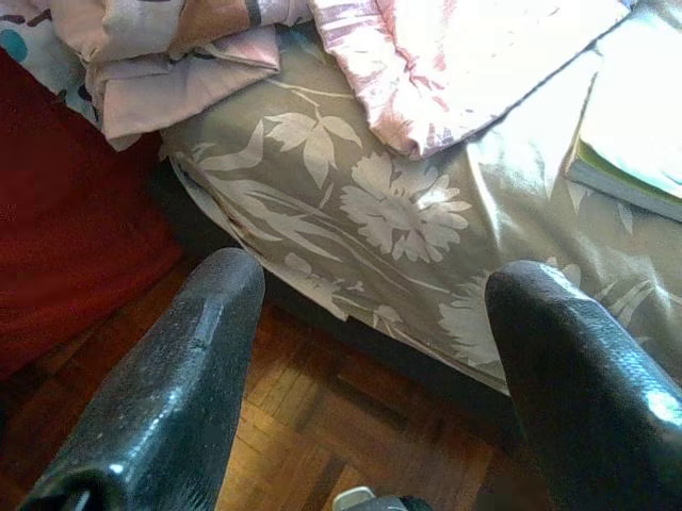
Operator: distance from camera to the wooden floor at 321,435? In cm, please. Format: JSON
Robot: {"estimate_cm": 62.7}
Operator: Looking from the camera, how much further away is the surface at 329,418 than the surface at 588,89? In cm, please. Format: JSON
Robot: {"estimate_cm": 27.3}
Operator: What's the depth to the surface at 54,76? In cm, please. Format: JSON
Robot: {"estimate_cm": 40.6}
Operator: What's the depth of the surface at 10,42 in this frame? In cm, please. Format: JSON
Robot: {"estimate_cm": 37.9}
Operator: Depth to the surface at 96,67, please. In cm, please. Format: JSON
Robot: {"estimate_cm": 36.5}
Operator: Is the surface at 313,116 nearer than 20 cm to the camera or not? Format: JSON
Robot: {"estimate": false}
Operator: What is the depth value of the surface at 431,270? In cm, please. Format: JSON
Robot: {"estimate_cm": 38.6}
